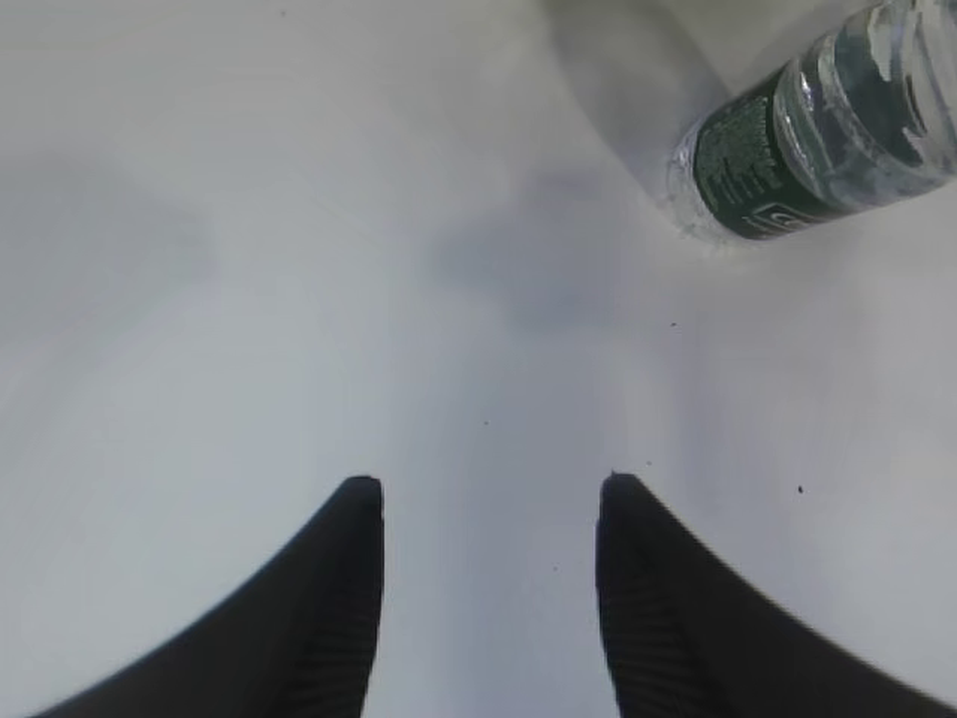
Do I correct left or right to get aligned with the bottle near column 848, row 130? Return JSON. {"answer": "right"}
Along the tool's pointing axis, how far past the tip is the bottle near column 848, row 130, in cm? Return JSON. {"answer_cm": 12.9}
